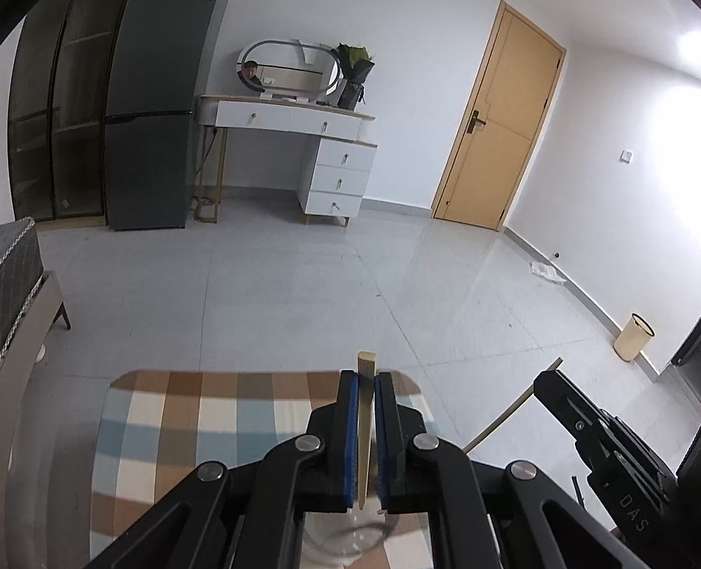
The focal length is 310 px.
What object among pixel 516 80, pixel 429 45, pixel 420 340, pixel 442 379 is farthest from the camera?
pixel 516 80

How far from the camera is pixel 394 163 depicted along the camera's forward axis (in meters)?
2.286

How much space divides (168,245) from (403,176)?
179.1 centimetres

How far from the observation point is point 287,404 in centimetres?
49.0

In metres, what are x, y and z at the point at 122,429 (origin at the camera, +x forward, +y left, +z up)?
(0.353, 0.360, -0.215)

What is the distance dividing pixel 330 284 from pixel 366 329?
0.321 m

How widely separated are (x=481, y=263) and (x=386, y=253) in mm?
789

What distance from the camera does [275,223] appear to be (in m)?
1.854

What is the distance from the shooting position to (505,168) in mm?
2575

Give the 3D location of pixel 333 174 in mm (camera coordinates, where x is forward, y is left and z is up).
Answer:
(1720, 99, 631)

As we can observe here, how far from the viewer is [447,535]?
1.68 inches

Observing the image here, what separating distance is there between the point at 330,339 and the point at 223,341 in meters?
0.391

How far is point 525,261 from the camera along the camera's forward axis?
2476 millimetres

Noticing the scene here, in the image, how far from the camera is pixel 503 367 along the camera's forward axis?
1232mm

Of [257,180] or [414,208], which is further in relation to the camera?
[414,208]

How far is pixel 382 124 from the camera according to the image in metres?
2.052

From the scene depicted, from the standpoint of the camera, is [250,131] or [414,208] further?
[414,208]

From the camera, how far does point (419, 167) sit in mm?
2363

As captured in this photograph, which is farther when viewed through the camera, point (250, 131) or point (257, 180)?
point (257, 180)

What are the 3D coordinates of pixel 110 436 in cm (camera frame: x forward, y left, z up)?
(33.3, 37.6, -22.3)

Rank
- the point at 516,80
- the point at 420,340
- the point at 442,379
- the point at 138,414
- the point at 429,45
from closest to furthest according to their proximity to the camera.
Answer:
the point at 138,414 < the point at 442,379 < the point at 420,340 < the point at 429,45 < the point at 516,80

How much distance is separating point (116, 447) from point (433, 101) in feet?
8.345
